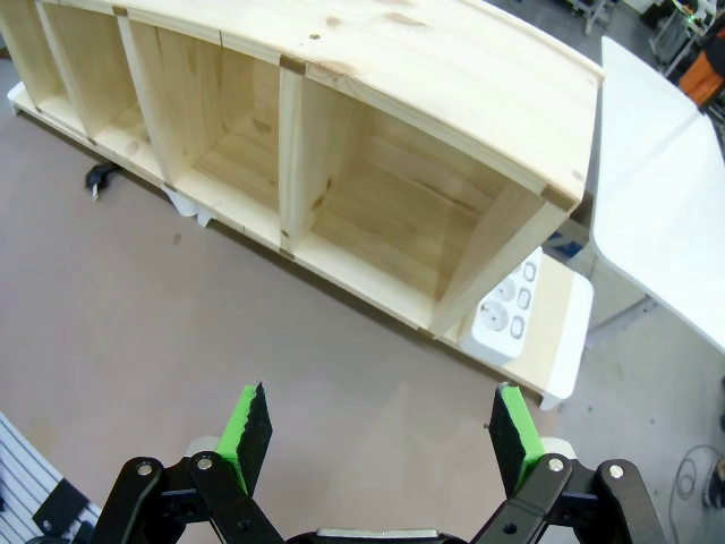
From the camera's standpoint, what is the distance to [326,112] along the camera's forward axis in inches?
13.29

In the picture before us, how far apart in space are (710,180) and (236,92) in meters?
1.415

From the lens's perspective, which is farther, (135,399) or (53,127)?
(53,127)

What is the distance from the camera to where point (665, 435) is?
1544 mm

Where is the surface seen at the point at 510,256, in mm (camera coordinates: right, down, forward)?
(113, -21, 301)

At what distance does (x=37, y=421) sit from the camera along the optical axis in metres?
0.392

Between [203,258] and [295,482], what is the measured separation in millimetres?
314

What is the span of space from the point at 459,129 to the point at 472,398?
1.252 feet

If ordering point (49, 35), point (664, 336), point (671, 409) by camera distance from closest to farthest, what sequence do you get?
1. point (49, 35)
2. point (671, 409)
3. point (664, 336)

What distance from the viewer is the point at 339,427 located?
0.471 m

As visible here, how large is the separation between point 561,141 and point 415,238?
28.1 cm

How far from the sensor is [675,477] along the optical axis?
4.774 ft

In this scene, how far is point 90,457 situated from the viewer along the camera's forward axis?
39.3 cm

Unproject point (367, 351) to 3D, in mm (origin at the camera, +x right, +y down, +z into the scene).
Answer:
(5, 87, 517)

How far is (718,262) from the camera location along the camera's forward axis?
0.811 metres

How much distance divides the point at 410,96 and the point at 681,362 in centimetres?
235.9

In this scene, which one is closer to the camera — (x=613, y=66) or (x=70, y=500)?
(x=70, y=500)

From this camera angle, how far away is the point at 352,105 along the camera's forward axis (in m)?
0.397

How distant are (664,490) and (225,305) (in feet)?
6.935

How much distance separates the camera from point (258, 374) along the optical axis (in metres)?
0.481

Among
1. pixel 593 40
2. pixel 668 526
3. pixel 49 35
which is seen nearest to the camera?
pixel 49 35

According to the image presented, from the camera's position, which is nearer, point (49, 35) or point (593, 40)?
point (49, 35)

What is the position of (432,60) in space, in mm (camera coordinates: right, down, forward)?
(49, -159, 260)
